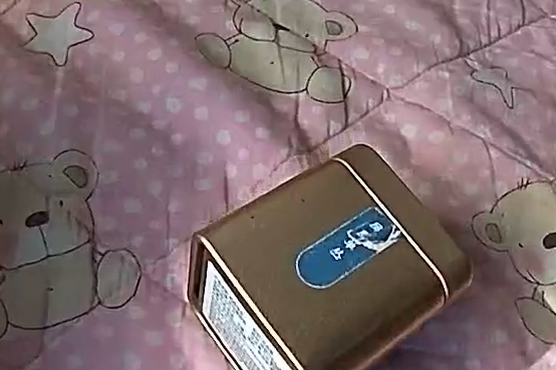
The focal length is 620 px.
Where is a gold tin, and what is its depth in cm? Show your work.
Pixel: (328, 283)
Endpoints: (257, 196), (384, 355)
Size in the image = sqrt((384 - 257)^2 + (355 - 196)^2) = 203 px
Actual size: about 4.7 cm
Depth = focal length * actual size / size in the image = 620 * 4.7 / 203 = 14.4 cm
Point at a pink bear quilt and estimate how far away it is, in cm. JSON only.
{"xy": [118, 3], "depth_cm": 21.0}
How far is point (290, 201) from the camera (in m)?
0.144
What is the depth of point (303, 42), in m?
0.228
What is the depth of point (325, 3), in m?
0.240
